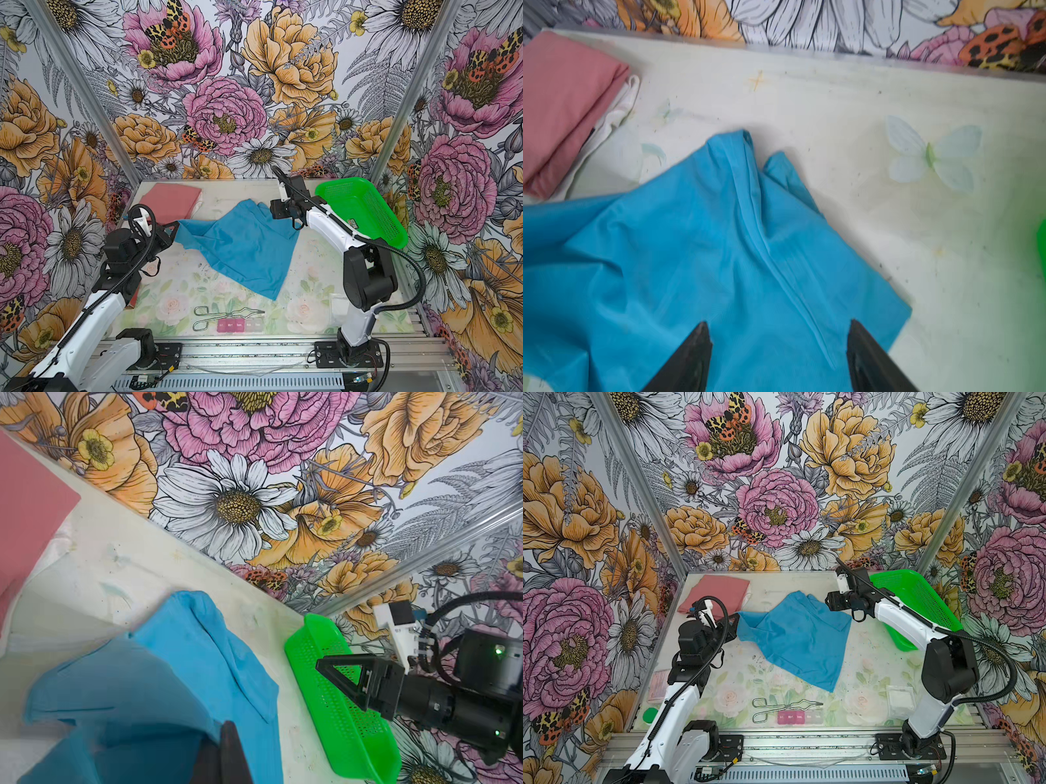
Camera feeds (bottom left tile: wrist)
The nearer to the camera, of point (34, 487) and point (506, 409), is point (34, 487).
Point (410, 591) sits 0.886 meters from the camera.
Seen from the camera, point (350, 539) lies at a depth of 0.757 meters.
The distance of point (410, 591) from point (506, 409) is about 0.448 meters.
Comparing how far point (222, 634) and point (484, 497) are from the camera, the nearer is point (222, 634).
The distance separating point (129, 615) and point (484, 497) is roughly 0.893 meters.
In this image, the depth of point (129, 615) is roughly 0.351 meters.
